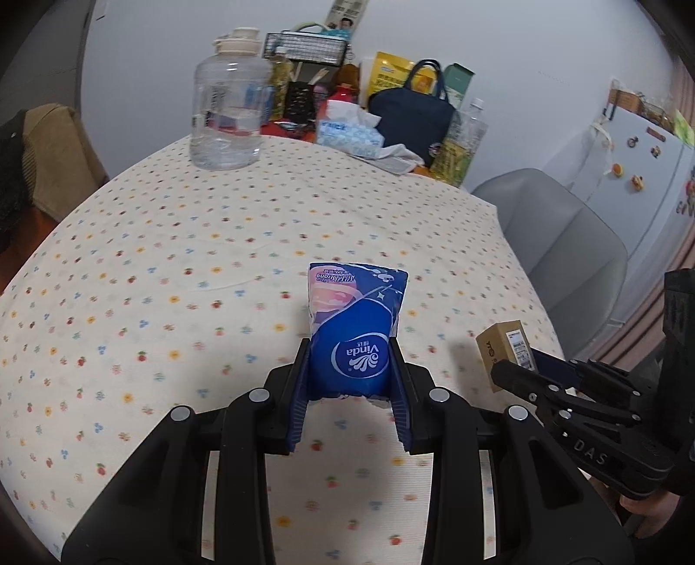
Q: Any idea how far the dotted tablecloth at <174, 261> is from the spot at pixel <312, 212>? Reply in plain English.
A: The distance separating the dotted tablecloth at <174, 261> and the spot at pixel <312, 212> is roughly 17.2 cm.
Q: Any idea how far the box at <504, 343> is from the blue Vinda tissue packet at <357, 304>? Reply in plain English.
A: The distance separating the box at <504, 343> and the blue Vinda tissue packet at <357, 304> is roughly 11.5 cm.
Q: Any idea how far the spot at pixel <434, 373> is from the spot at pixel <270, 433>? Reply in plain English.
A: The distance separating the spot at pixel <434, 373> and the spot at pixel <270, 433> is roughly 16.1 cm.
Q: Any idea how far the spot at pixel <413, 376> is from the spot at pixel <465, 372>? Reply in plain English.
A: The distance separating the spot at pixel <413, 376> and the spot at pixel <465, 372> is roughly 14.1 cm.
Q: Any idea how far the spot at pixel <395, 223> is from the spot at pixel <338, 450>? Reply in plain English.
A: The distance separating the spot at pixel <395, 223> and the spot at pixel <338, 450> is roughly 28.7 cm.
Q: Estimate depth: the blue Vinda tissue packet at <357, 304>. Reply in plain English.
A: From where the picture was taken, the blue Vinda tissue packet at <357, 304> is about 11.8 cm away.
